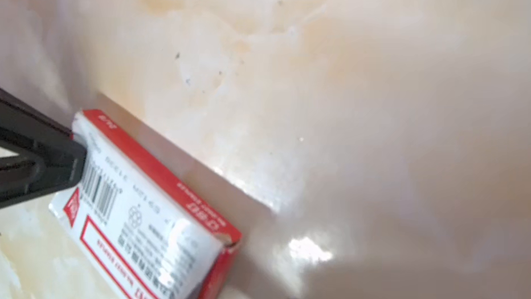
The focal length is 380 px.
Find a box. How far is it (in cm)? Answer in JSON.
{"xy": [158, 242], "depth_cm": 11.1}
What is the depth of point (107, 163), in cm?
12.5
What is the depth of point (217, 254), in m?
0.101
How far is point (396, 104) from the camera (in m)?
0.087
